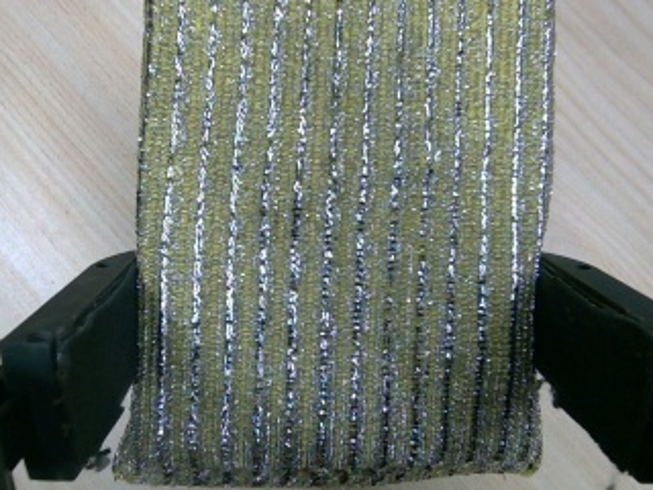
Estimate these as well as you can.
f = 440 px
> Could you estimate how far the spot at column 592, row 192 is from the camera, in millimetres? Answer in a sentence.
The spot at column 592, row 192 sits 180 mm from the camera.
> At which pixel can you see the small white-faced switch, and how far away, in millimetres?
I can't see the small white-faced switch here.
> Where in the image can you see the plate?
I can't tell, because I don't see any plate.
